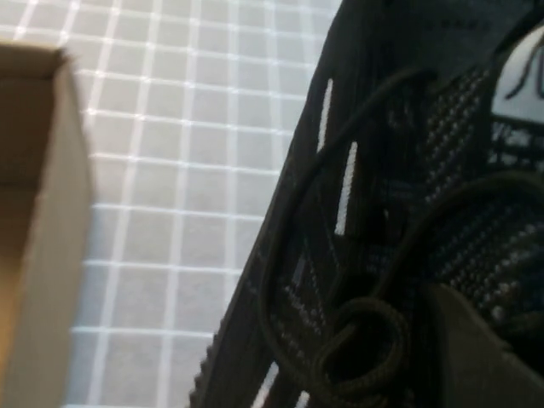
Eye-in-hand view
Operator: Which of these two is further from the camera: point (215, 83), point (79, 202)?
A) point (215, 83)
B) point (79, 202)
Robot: A
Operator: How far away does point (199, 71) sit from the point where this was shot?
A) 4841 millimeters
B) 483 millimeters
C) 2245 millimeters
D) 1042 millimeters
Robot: B
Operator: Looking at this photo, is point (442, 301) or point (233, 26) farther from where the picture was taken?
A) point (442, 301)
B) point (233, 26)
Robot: B
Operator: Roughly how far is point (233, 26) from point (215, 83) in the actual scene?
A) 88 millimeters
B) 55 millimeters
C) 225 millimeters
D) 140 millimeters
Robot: A
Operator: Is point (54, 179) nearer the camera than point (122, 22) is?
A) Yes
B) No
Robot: A
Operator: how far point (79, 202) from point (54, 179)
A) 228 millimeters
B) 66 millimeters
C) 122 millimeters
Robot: B
